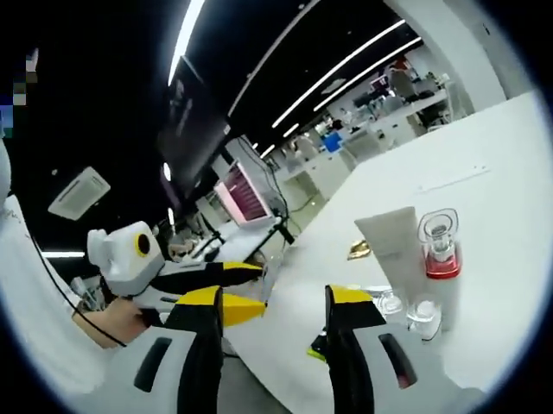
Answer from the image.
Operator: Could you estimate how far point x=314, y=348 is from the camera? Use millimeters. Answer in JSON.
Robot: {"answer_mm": 238}
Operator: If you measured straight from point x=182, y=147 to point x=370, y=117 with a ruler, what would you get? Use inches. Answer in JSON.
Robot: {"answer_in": 198.7}
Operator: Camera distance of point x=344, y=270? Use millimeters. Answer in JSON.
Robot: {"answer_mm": 385}
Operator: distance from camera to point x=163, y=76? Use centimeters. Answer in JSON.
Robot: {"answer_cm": 156.2}
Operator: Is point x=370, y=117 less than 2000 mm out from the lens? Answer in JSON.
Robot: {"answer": false}
